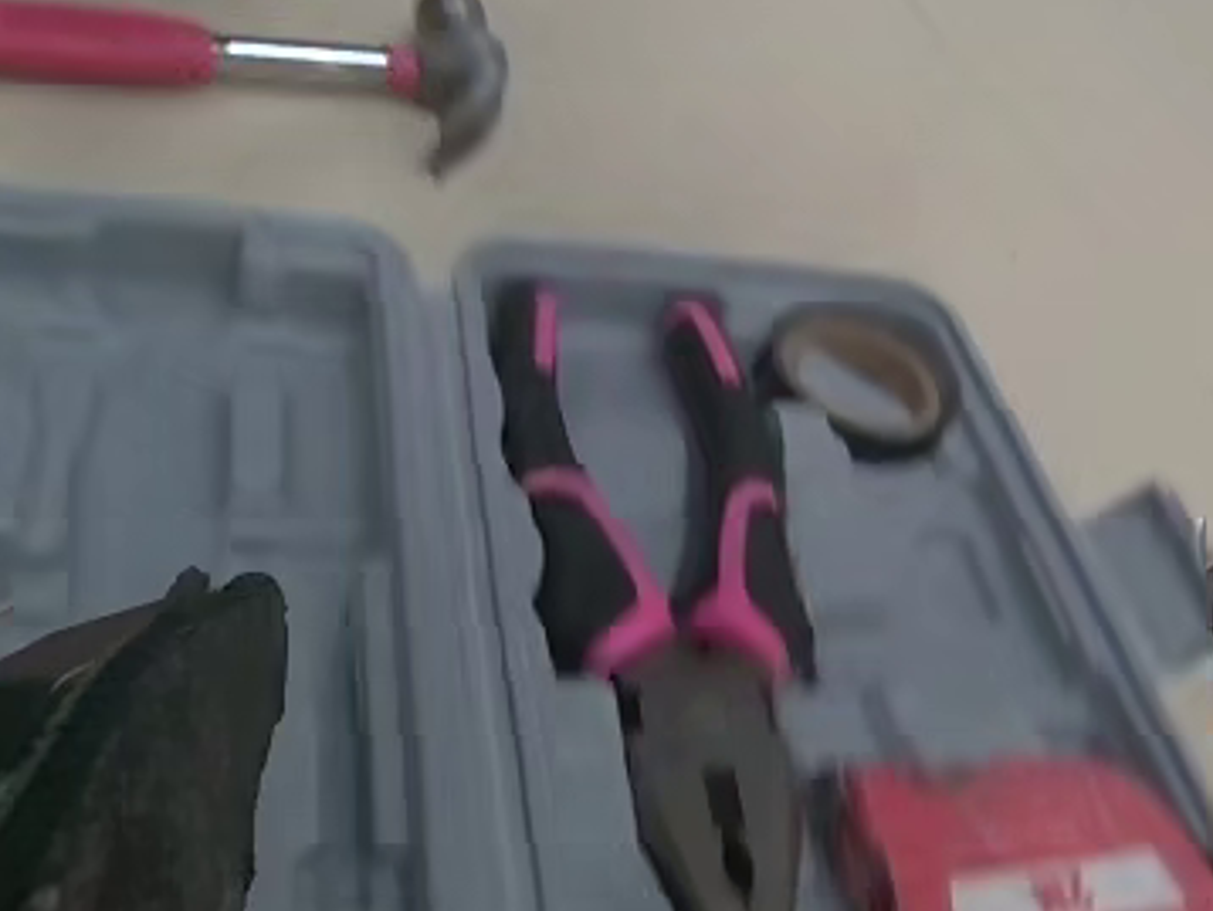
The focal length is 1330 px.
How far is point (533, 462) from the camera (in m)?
0.250
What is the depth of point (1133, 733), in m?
0.243
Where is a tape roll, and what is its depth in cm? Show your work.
Position in the image: (872, 370)
Edges: (787, 315), (941, 431)
Apparent size = √((941 − 787)² + (431 − 315)²) = 193 px
Real size ≈ 4.5 cm
Depth = focal length × real size / apparent size = 1330 × 4.5 / 193 = 31.0 cm
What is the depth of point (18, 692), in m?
0.071
